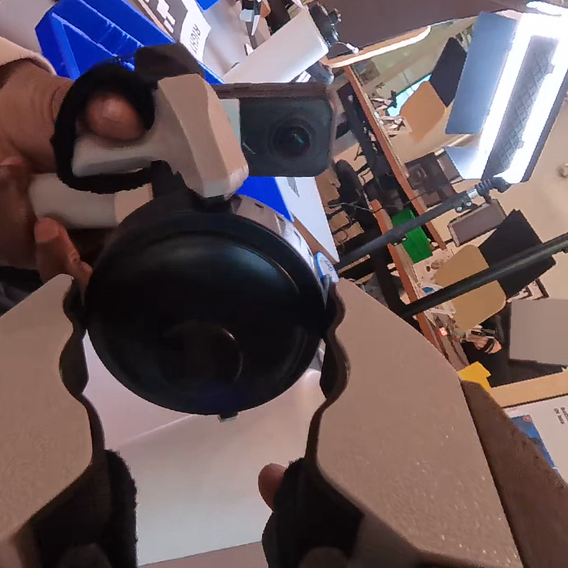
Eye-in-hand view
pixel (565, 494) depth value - 8 cm
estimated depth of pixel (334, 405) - 9 cm
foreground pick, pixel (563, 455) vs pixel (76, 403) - Pixel (76, 403)
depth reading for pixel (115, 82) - 14 cm
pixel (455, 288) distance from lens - 180 cm
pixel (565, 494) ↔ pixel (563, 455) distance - 57 cm
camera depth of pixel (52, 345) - 9 cm
